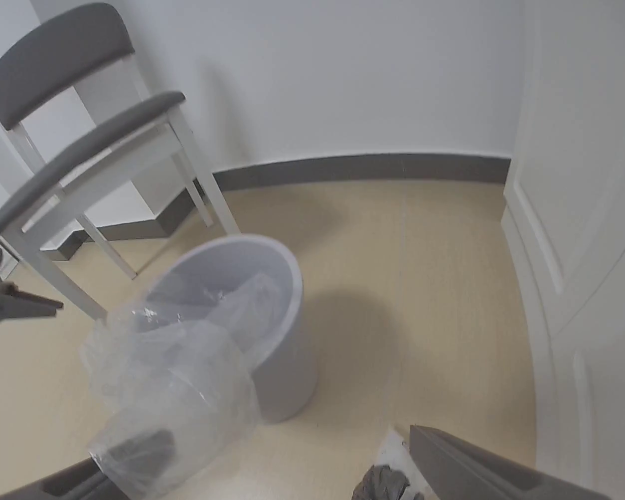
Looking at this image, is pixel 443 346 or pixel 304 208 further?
pixel 304 208

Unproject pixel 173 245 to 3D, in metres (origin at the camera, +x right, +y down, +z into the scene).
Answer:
(-0.492, -0.031, 0.847)

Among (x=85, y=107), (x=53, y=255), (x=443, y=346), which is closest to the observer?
(x=443, y=346)

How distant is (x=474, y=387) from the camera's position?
34.6 cm

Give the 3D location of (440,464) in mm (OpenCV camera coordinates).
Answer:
(44, 66, 60)

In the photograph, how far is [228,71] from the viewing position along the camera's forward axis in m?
0.719

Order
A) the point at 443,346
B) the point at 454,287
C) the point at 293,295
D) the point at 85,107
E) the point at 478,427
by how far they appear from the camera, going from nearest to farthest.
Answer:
the point at 293,295 < the point at 478,427 < the point at 443,346 < the point at 454,287 < the point at 85,107

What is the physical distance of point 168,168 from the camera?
895 mm

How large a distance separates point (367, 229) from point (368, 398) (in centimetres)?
43.5

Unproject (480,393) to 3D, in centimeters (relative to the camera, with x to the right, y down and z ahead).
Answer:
(28.0, 21.6, 33.6)

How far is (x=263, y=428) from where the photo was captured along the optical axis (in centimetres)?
35.8

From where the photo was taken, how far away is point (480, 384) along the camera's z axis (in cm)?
34.6

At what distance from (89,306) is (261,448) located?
0.430 metres

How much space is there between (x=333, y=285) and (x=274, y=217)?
353 mm

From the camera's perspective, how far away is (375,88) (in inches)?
26.63

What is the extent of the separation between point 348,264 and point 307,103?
20.13 inches

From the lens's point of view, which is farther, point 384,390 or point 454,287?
point 454,287

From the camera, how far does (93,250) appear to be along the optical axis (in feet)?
3.431

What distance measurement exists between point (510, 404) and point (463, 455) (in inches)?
16.35

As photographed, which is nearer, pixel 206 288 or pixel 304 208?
pixel 206 288

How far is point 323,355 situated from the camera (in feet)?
1.452

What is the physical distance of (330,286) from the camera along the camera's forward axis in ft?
1.850

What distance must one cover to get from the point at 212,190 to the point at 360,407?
1.535 ft
